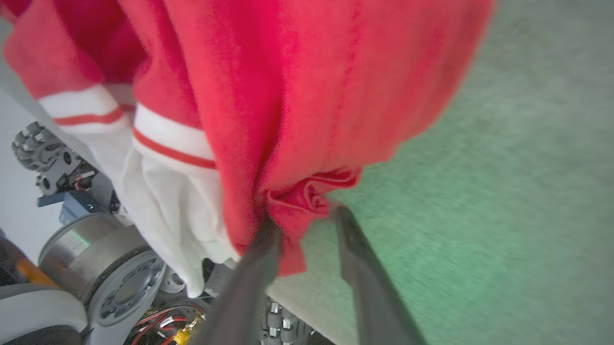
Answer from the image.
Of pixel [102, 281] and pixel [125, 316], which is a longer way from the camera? pixel [125, 316]
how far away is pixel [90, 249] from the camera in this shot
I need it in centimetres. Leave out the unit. 33.3
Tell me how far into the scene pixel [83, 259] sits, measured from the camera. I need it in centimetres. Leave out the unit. 32.6
